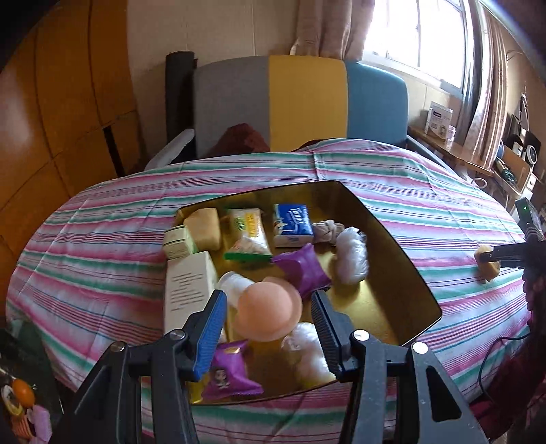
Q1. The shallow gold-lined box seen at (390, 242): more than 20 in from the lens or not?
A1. no

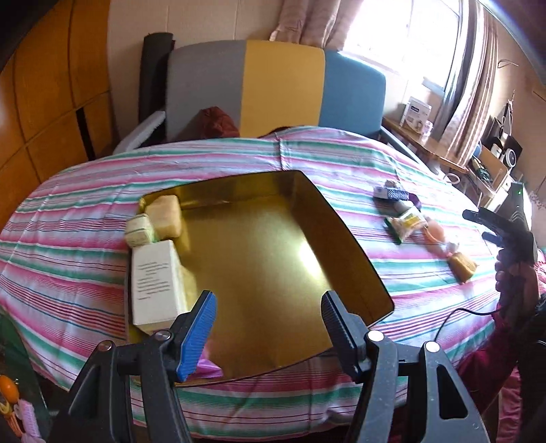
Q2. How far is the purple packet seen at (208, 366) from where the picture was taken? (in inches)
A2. 6.7 in

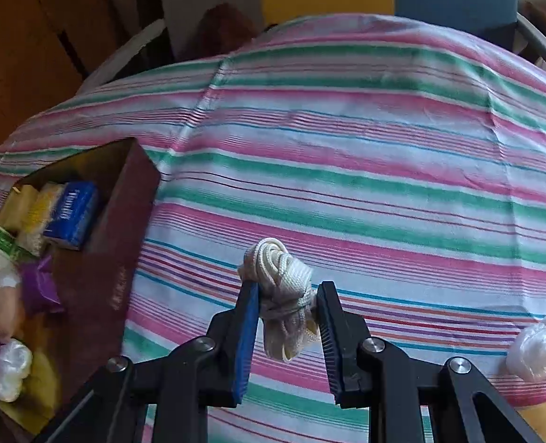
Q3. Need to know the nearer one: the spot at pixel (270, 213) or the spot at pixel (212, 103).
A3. the spot at pixel (270, 213)

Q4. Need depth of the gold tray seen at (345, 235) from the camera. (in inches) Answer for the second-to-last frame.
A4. 10.6 in

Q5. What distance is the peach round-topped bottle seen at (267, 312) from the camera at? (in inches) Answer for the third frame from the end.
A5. 7.7 in

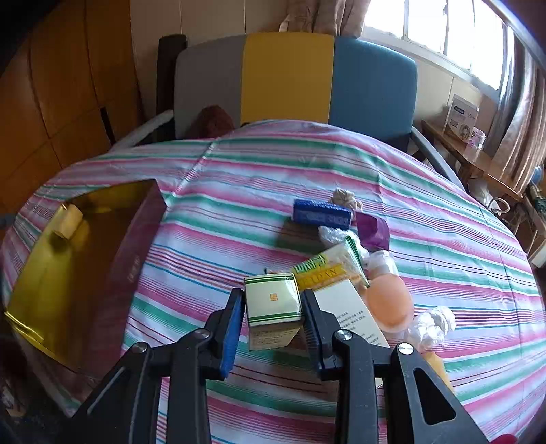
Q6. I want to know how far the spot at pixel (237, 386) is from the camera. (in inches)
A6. 6.0 in

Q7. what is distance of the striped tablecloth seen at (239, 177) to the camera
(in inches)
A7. 13.9 in

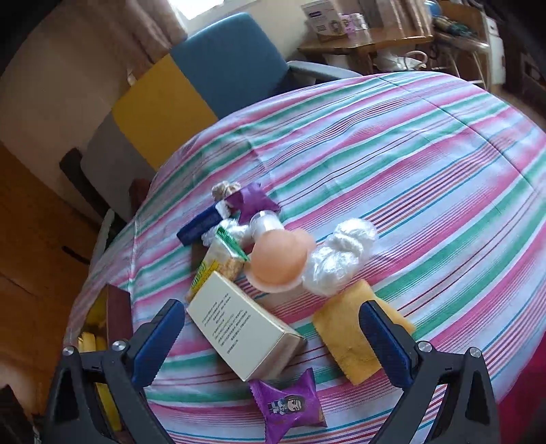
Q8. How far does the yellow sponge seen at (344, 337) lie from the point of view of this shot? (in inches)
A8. 5.1 in

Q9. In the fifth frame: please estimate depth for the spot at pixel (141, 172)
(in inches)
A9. 32.7 in

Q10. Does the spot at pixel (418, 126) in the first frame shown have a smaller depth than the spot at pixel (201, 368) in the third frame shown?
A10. no

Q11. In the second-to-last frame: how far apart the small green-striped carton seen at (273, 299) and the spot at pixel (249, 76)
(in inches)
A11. 36.7 in

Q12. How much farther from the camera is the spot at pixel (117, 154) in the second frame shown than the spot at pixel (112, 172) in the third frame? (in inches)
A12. 6.8 in

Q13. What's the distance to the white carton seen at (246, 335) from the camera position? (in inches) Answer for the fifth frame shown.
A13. 5.7 in

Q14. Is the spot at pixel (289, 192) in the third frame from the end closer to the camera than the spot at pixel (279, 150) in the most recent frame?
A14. yes

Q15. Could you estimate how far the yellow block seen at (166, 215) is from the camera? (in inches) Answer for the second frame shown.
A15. 10.6 in

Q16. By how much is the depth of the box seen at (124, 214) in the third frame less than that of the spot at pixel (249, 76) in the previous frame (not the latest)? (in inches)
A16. 18.7 in

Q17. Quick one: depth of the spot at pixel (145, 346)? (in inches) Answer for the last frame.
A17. 2.7 in

